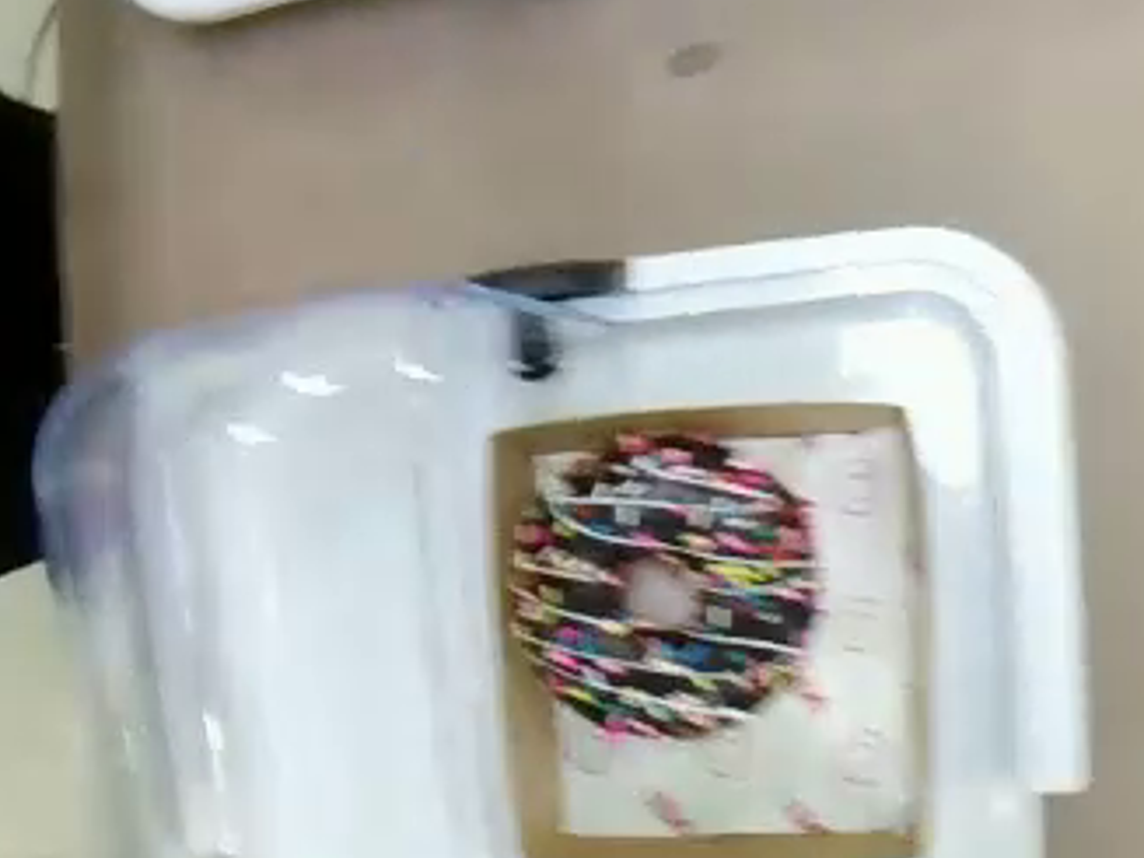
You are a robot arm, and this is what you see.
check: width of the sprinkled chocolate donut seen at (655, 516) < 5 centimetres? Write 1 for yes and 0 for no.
0
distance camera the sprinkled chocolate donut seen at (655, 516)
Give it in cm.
approx. 37 centimetres
